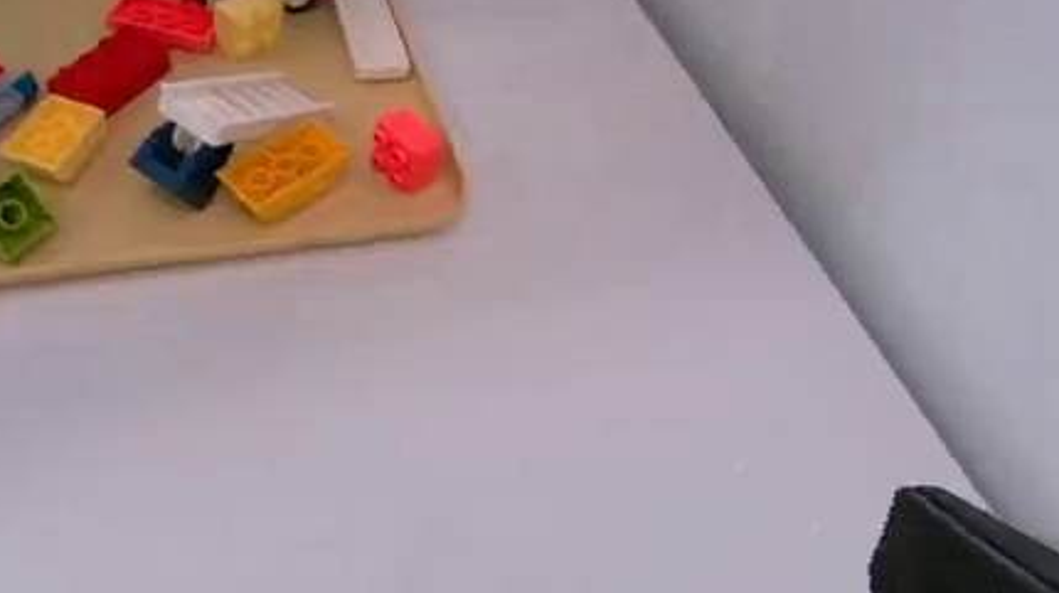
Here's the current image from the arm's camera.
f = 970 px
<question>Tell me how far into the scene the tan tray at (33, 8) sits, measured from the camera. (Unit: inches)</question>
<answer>23 in</answer>
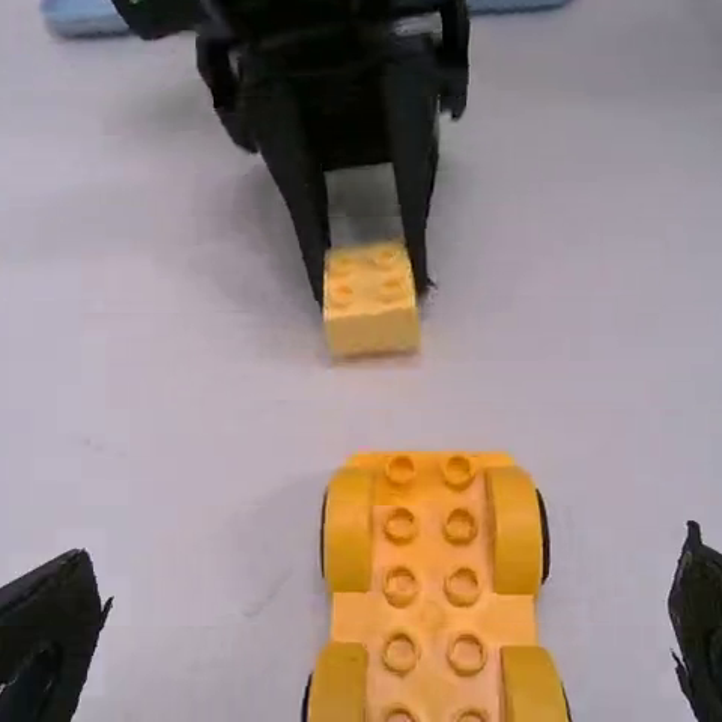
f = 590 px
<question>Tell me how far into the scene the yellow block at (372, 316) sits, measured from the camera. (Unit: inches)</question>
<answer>8 in</answer>
